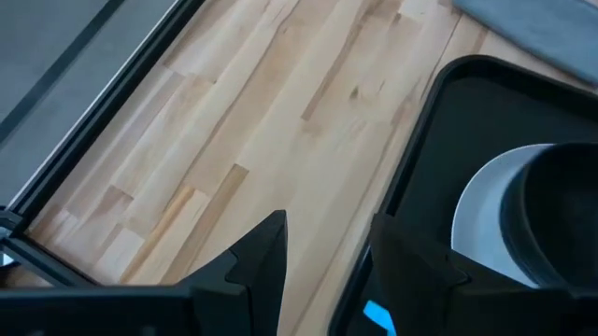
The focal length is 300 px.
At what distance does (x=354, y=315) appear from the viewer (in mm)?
338

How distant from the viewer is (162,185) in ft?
1.271

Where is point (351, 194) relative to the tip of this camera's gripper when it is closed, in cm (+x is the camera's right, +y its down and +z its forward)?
(5.3, 0.9, 27.0)

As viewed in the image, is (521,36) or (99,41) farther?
(99,41)

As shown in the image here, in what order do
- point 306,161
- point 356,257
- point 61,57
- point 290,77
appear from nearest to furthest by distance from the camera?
point 356,257 → point 306,161 → point 290,77 → point 61,57

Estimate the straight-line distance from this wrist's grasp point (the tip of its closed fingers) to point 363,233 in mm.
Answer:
270

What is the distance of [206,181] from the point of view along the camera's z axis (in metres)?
0.388

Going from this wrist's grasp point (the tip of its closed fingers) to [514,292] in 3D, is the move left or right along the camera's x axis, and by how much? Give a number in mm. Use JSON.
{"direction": "right", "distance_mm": 21}

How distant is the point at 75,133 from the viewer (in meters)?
0.396

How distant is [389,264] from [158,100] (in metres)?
0.425

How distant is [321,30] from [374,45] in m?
0.082

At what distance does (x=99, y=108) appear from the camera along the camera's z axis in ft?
1.340

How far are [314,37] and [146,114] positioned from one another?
0.266 m

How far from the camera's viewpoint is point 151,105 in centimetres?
42.1

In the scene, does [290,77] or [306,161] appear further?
[290,77]

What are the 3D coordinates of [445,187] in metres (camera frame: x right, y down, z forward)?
(0.181, 0.019, 0.380)

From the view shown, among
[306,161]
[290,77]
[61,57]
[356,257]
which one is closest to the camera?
[356,257]

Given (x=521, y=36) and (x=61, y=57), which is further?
(x=61, y=57)

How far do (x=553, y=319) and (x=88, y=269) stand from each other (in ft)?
1.449

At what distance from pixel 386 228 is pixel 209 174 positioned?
0.333 m

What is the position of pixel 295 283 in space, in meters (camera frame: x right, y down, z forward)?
(-0.007, 0.129, 0.350)

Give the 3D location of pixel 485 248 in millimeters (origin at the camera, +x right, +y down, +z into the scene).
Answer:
(215, 89, 350)

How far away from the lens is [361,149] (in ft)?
1.303

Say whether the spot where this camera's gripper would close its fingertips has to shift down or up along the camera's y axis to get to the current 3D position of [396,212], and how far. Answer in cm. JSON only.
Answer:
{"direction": "down", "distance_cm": 3.0}

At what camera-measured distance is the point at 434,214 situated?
0.370 m

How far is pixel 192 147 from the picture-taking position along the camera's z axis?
402 millimetres

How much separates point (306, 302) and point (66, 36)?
1.888 metres
